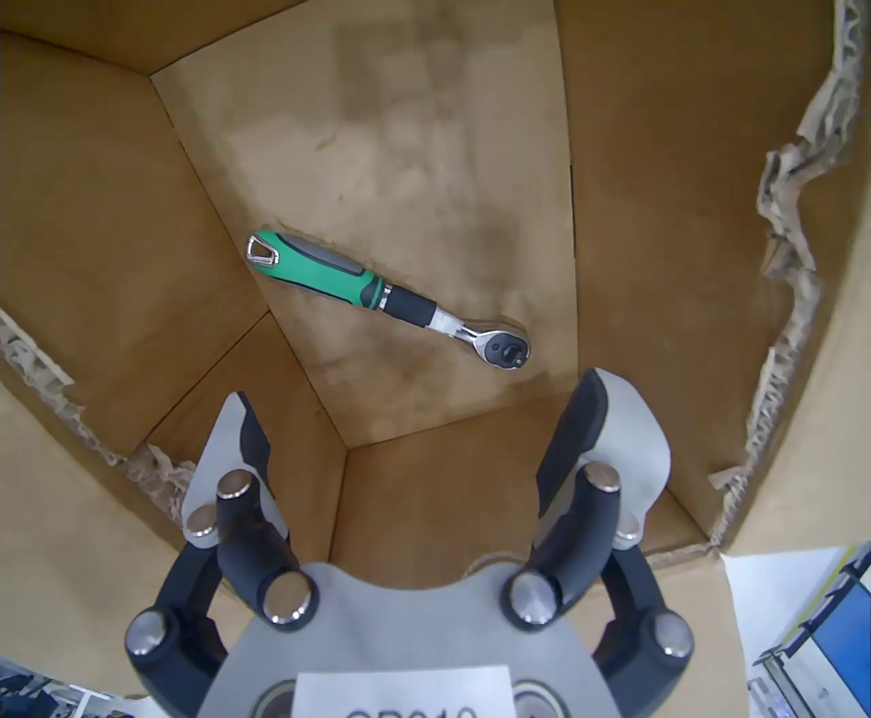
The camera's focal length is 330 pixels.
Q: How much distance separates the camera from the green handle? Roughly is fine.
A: about 205 millimeters
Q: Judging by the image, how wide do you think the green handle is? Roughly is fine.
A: about 28 millimeters
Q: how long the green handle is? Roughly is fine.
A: about 85 millimeters
